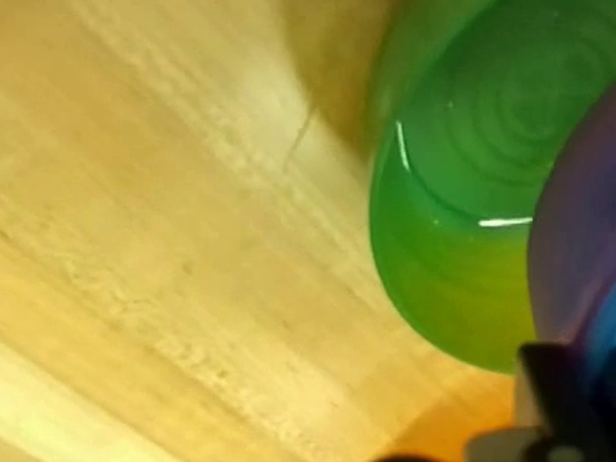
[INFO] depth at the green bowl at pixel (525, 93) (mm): 248
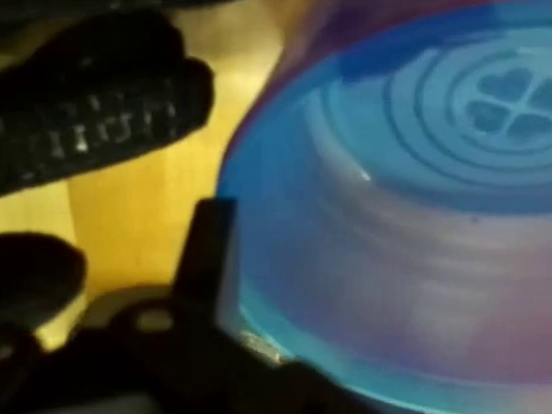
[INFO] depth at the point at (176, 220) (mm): 257
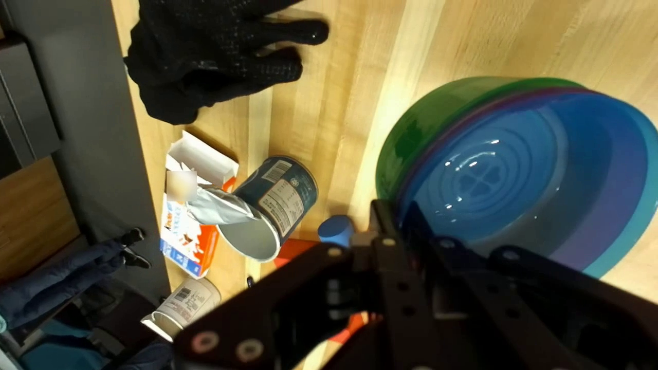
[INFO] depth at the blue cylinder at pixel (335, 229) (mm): 409
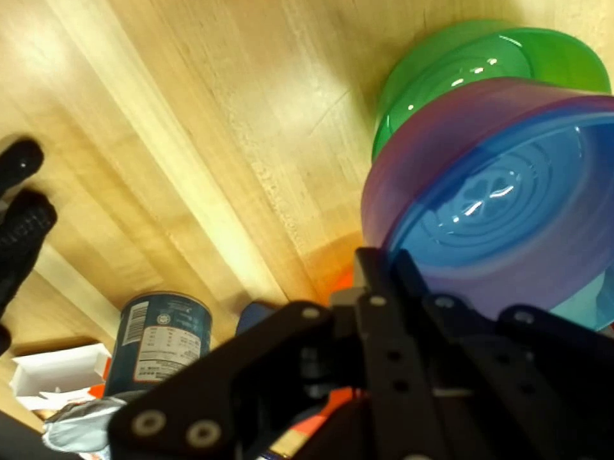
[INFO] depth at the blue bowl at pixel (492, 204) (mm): 203
